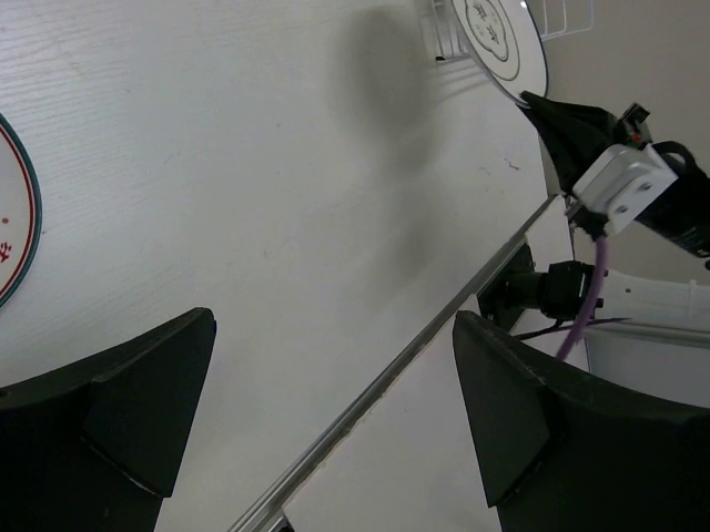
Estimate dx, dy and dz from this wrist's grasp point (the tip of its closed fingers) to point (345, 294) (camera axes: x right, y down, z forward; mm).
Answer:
(4, 10, 328)

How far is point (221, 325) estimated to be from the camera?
37.4 cm

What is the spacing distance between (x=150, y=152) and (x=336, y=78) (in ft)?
0.721

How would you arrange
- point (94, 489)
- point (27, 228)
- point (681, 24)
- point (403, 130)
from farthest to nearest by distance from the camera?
point (681, 24) > point (403, 130) > point (27, 228) > point (94, 489)

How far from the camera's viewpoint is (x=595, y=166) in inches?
11.83

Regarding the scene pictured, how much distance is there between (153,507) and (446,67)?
62.2 centimetres

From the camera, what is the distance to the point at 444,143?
1.965 feet

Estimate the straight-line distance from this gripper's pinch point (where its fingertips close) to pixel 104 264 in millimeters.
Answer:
230

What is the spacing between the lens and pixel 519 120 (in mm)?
759

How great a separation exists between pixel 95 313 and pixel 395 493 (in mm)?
424

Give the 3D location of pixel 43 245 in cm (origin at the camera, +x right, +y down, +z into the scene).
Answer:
(-19.8, -1.6, 28.1)

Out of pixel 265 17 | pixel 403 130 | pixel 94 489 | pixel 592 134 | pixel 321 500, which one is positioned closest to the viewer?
pixel 94 489

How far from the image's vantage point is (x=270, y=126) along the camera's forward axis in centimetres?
40.0

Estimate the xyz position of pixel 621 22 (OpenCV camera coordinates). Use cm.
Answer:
(45.1, -40.6, 70.6)

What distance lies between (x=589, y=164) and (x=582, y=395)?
325 millimetres

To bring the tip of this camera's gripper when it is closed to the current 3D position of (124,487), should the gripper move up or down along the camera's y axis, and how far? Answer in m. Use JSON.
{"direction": "down", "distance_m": 0.031}

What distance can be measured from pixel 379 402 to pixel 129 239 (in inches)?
13.21

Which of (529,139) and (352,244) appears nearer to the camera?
(352,244)

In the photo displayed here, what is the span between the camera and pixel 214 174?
0.364 meters

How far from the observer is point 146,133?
0.323m

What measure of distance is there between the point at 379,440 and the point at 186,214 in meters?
0.347

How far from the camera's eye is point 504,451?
10.0cm

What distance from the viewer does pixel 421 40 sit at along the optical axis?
55.4 centimetres

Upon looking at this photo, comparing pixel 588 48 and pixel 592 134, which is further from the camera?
pixel 588 48

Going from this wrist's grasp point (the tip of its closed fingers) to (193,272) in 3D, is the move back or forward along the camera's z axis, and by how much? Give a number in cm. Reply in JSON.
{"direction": "forward", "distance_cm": 20.5}

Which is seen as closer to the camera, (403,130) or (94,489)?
(94,489)

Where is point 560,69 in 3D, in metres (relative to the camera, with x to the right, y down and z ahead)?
(0.395, -0.371, 0.796)
